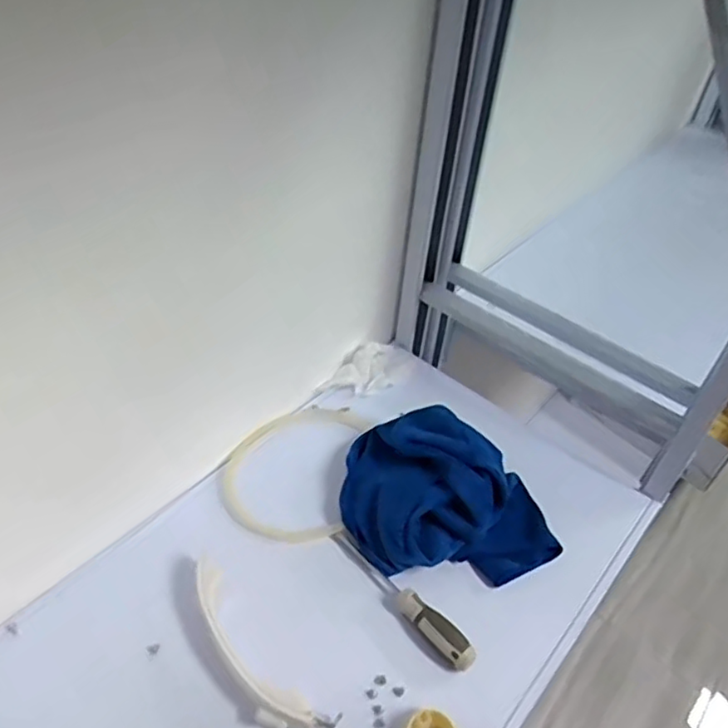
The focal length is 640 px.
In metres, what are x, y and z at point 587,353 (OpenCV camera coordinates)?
(0.282, -0.013, 0.811)

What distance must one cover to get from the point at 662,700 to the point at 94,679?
1.62m

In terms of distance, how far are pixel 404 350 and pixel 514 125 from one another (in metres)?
0.36

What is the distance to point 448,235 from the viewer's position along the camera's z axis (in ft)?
2.79

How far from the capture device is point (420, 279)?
0.87 m

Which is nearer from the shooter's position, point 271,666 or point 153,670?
point 153,670

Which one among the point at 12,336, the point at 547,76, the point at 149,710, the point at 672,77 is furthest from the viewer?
the point at 547,76

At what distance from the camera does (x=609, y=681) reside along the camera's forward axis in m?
1.72

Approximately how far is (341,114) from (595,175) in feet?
1.30

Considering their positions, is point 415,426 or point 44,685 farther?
point 415,426

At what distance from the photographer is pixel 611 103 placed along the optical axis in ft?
2.48

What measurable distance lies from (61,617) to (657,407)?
66.6cm

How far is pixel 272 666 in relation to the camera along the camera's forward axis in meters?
0.65

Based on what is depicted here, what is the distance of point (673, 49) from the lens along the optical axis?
0.61 meters

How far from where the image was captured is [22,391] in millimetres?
726

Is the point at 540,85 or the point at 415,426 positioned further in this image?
the point at 540,85

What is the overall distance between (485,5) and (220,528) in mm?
607

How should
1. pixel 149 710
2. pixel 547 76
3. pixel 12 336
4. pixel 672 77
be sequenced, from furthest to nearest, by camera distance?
pixel 547 76, pixel 12 336, pixel 672 77, pixel 149 710

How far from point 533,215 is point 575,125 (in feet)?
0.66

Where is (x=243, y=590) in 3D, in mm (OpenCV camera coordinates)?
(-123, 232, 660)

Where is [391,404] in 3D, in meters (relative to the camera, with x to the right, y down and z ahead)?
(0.037, 0.053, 0.844)

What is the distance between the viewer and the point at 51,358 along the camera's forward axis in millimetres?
734

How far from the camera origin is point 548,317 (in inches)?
33.10
